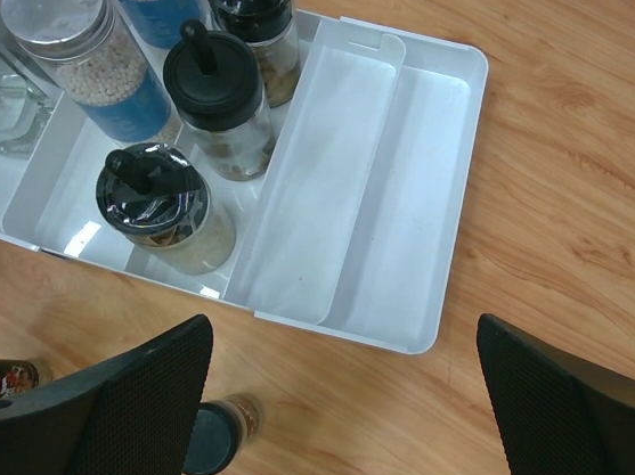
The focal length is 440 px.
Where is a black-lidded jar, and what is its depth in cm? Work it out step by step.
Position in the image: (154, 197)
Endpoints: (132, 241), (199, 175)
Span in pixels = √((199 - 132)² + (241 - 175)²) = 94 px
True span ≈ 5.7 cm
Distance = focal length × true span / span in pixels = 440 × 5.7 / 94 = 26.7 cm
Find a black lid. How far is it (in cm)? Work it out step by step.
Position in the image: (212, 82)
Endpoints: (167, 59), (260, 102)
Span in pixels = √((260 - 167)² + (102 - 59)²) = 102 px
True span ≈ 6.5 cm
Distance = focal length × true span / span in pixels = 440 × 6.5 / 102 = 28.0 cm
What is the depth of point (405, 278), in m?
0.377
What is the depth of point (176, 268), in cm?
35.1
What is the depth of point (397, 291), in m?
0.374
